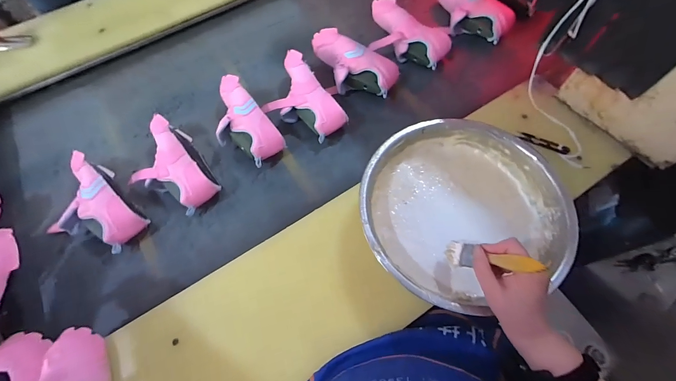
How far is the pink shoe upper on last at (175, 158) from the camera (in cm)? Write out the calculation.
Edges: (156, 113), (191, 215)
Physical span ≈ 24.5 cm
Apparent span = √((191 − 156)² + (215 − 113)²) = 108 px
Focal length ≈ 300 px
Depth = focal length × physical span ÷ apparent span = 300 × 24.5 ÷ 108 = 68.1 cm
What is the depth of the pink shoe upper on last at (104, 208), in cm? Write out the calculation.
Edges: (74, 150), (119, 252)
Physical span ≈ 23.8 cm
Apparent span = √((119 − 74)² + (252 − 150)²) = 111 px
Depth = focal length × physical span ÷ apparent span = 300 × 23.8 ÷ 111 = 64.3 cm
